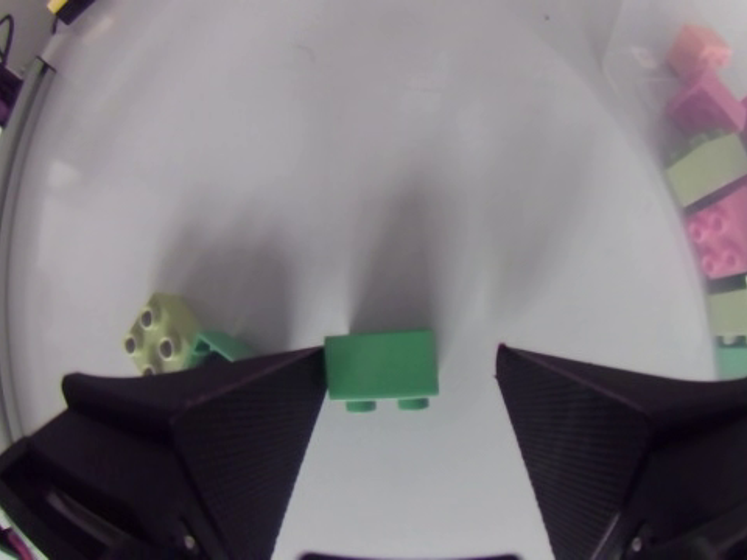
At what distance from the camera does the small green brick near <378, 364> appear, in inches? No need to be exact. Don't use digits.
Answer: Four inches
